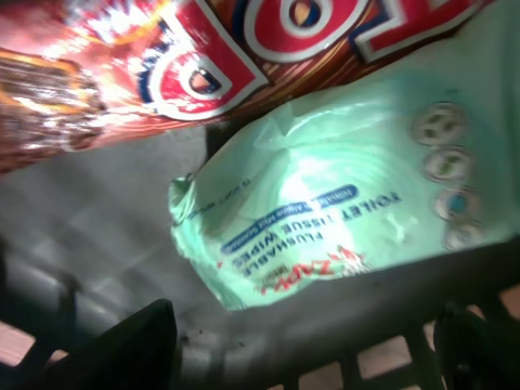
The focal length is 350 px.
### What distance lies between the red snack packet @ column 88, row 74 and the tips of the gripper?
around 3.5 inches

### What distance lies between the mint-green packet @ column 386, row 173 and the tips of the gripper?
around 1.9 inches

